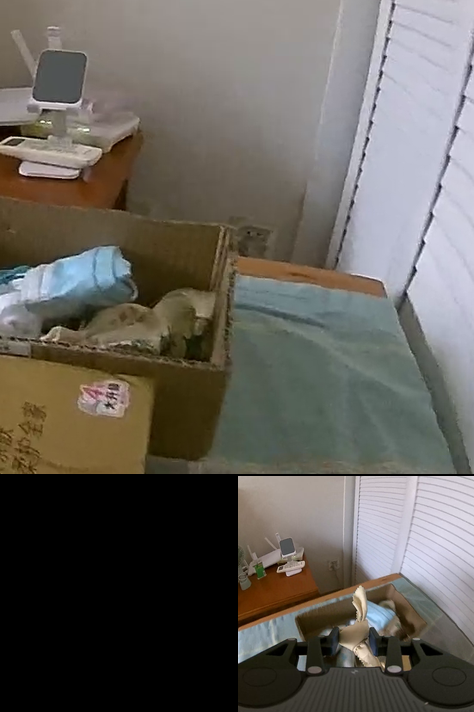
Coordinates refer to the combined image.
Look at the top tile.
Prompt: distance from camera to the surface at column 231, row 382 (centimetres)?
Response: 37.1 centimetres.

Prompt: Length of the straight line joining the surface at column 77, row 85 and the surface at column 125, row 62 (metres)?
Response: 0.219 metres.

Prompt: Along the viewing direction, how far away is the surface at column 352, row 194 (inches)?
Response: 38.2 inches.

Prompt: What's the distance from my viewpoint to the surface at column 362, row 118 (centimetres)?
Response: 94.7 centimetres.

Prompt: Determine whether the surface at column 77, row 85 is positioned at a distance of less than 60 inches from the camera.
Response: Yes.

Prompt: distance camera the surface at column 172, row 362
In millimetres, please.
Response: 279 millimetres.

